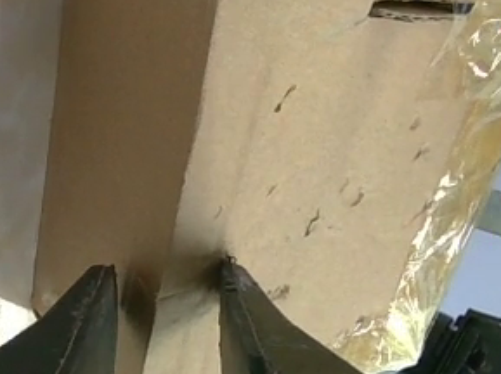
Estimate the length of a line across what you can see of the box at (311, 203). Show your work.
Actual span ≈ 12.1 cm
Edges: (47, 175), (472, 220)
Span in pixels = sqrt((472 - 47)^2 + (220 - 175)^2) = 427 px
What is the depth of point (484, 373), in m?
0.498
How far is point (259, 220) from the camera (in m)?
0.143
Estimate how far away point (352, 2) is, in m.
0.125
